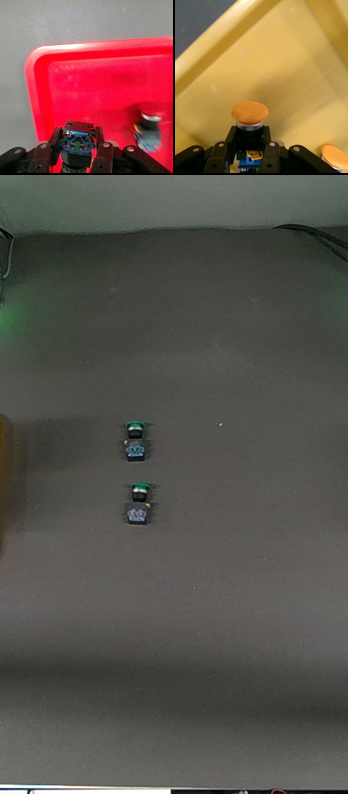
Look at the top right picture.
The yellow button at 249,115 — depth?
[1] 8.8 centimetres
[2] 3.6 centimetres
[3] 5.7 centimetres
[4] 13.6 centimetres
4
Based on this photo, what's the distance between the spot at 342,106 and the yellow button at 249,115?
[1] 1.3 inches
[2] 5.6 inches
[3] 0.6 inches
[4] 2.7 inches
2
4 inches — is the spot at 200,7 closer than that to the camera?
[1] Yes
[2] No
2
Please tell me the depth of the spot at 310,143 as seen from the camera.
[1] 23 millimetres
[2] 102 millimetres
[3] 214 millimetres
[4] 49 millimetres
3
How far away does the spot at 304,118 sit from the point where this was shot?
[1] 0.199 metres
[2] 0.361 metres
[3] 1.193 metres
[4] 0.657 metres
1
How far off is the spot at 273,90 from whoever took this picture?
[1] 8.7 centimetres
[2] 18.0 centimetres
2
